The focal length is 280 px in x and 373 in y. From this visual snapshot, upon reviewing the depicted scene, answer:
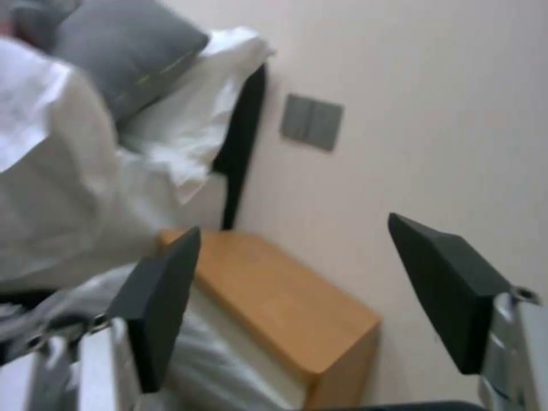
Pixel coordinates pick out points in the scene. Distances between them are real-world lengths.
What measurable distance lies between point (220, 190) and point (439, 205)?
56.6 cm

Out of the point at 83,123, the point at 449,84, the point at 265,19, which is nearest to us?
the point at 83,123

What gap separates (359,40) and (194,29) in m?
0.42

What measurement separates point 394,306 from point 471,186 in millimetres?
248

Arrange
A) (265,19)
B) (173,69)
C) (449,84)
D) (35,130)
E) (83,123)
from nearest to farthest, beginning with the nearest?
1. (35,130)
2. (83,123)
3. (449,84)
4. (173,69)
5. (265,19)

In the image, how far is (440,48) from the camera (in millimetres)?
597

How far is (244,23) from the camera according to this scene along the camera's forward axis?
2.998 feet

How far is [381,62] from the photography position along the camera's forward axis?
0.67 m

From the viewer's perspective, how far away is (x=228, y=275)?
0.51m

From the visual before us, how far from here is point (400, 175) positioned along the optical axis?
0.63 metres

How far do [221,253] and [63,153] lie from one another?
0.30 meters

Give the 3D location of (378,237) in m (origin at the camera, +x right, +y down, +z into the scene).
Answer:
(0.246, 0.056, 0.655)

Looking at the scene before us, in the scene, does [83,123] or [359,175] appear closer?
[83,123]

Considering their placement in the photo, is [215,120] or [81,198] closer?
[81,198]

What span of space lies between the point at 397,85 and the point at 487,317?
25.32 inches

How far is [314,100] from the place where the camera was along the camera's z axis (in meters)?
0.76

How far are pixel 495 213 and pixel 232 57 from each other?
2.211 feet

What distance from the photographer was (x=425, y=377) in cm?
58.9

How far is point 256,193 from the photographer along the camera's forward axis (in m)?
0.86

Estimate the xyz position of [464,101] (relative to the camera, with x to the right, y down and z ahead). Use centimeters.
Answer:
(39.3, -16.2, 56.8)

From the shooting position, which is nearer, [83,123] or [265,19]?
[83,123]

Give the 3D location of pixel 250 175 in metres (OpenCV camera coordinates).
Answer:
(-0.077, -0.073, 0.875)

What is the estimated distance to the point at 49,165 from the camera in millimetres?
392
